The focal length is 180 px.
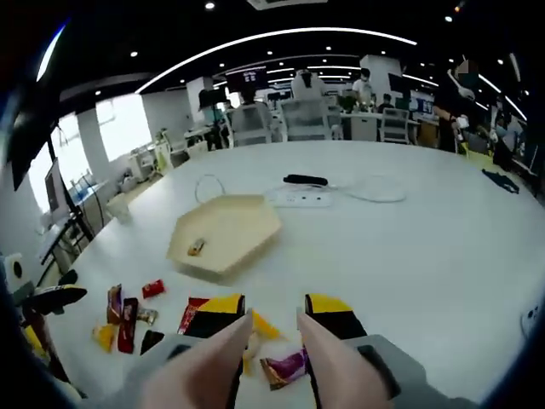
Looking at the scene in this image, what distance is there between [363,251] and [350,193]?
0.176 metres

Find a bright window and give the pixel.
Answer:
(119, 123)

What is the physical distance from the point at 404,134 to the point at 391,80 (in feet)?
3.990

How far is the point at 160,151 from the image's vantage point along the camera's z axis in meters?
3.080

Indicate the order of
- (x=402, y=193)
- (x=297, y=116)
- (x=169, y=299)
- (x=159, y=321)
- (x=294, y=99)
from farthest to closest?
(x=297, y=116), (x=294, y=99), (x=402, y=193), (x=169, y=299), (x=159, y=321)

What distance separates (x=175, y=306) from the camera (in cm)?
20.3

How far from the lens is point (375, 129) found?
2.087 metres

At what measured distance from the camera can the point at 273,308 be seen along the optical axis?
19.7 cm

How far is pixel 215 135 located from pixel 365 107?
3.163 m

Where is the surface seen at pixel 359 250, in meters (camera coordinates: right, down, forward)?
(0.128, 0.059, 0.248)

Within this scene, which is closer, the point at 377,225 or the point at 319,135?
the point at 377,225

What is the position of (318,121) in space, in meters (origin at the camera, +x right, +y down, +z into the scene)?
(0.401, -0.850, 1.515)

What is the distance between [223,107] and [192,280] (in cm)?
398.6

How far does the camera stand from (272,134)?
1.852 m

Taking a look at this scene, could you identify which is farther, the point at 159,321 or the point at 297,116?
the point at 297,116

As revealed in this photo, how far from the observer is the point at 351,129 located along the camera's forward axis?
2.225 m

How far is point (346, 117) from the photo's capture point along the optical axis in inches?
86.50

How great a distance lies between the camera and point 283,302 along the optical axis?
0.662 feet
